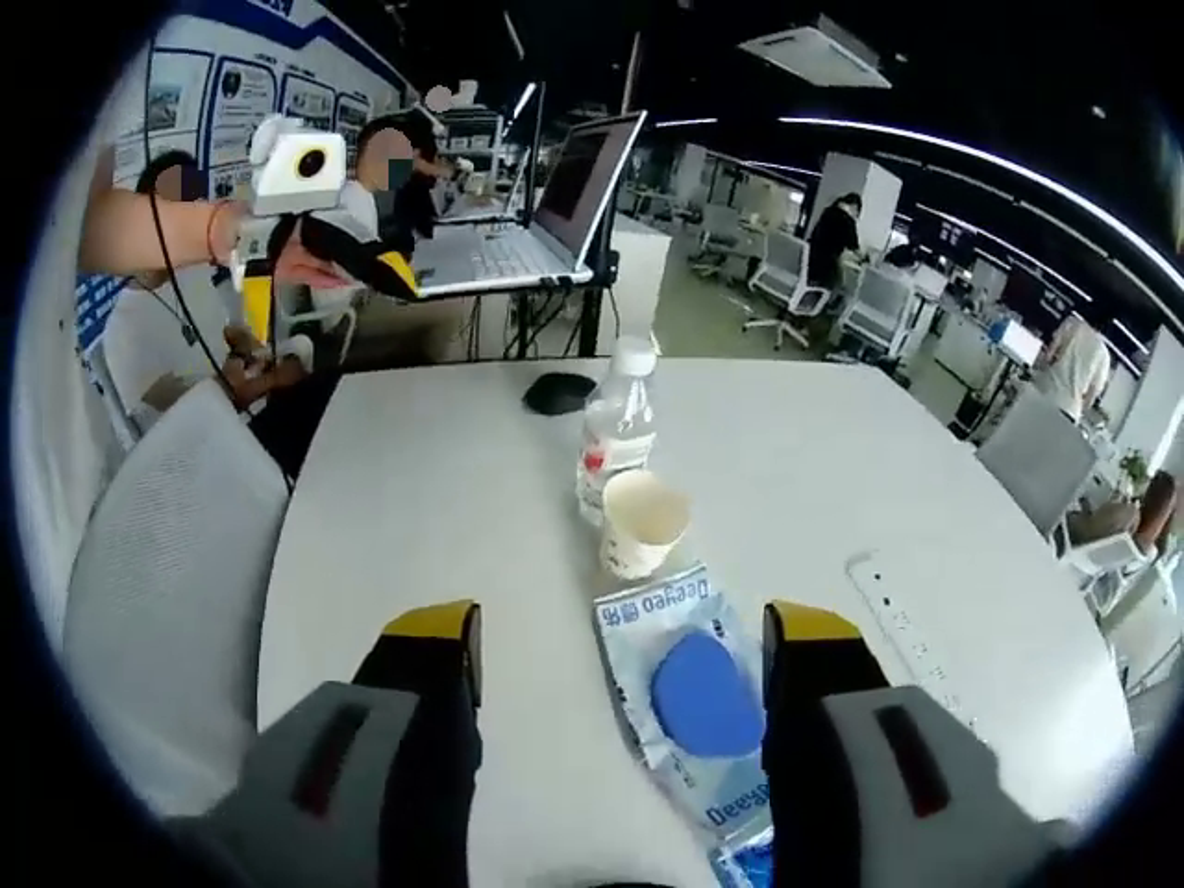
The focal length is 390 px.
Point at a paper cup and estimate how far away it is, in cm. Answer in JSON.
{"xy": [648, 517], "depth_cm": 27.9}
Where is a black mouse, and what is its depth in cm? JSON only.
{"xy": [557, 393], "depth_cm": 48.4}
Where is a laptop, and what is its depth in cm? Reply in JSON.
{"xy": [463, 259], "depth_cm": 52.5}
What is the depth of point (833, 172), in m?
3.758
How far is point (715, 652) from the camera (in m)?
0.262
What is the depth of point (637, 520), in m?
0.275
